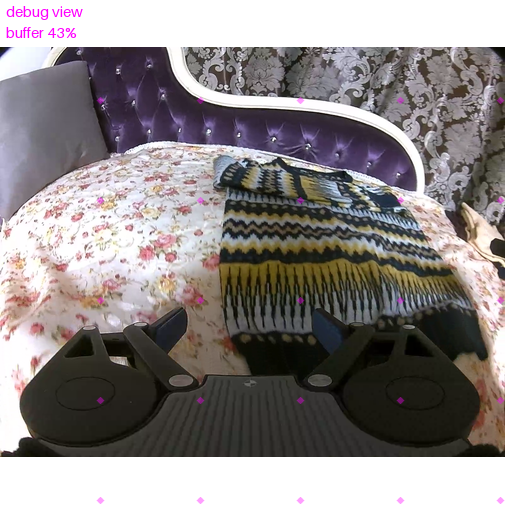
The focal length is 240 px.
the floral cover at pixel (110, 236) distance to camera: 28.6 centimeters.
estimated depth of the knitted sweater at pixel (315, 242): 30.1 centimeters.
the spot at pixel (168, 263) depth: 26.7 centimeters.
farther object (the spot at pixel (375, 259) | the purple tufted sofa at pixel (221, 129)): The purple tufted sofa at pixel (221, 129).
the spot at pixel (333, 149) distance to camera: 56.0 centimeters.
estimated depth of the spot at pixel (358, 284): 25.7 centimeters.
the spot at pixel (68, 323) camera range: 12.5 centimeters.
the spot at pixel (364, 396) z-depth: 4.9 centimeters.
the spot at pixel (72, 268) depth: 23.6 centimeters.
